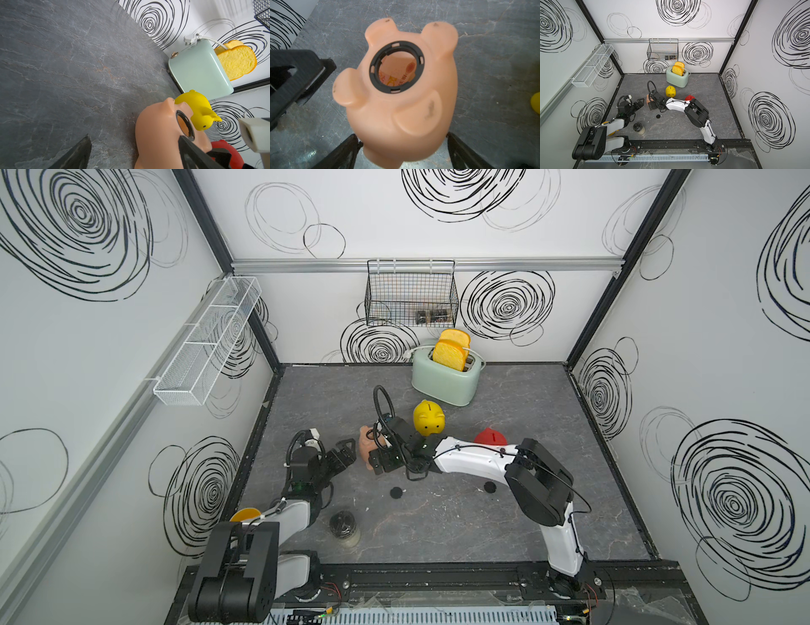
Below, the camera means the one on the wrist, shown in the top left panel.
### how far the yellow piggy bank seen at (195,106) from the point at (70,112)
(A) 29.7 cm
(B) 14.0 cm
(A)

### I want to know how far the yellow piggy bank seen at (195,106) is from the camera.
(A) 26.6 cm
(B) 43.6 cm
(A)

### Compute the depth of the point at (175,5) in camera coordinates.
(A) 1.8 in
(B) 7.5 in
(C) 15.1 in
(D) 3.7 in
(C)

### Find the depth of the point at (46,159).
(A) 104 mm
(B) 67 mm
(A)

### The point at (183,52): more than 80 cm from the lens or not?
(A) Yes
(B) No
(B)

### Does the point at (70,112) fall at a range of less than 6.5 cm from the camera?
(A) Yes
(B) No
(B)

